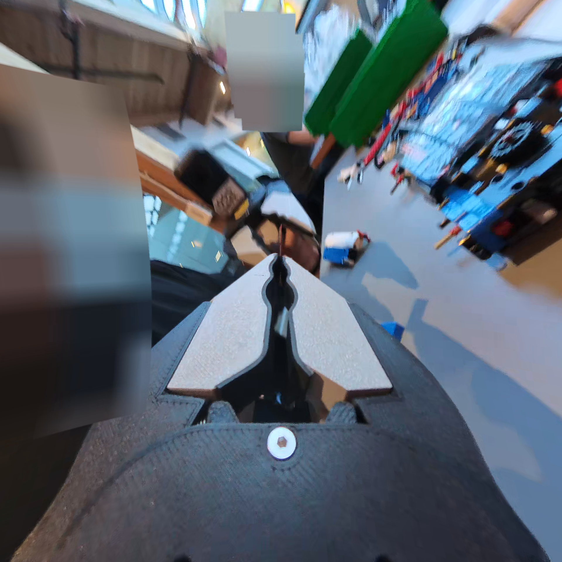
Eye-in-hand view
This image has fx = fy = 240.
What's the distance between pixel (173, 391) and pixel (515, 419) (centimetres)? About 15.4 cm.
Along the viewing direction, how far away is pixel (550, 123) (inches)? I'd say 4.7 in.
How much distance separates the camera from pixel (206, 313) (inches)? The depth is 3.5 in.
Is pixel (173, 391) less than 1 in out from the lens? No
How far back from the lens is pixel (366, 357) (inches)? Roughly 2.9 in.
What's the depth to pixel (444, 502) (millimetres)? Roughly 42 mm from the viewpoint.
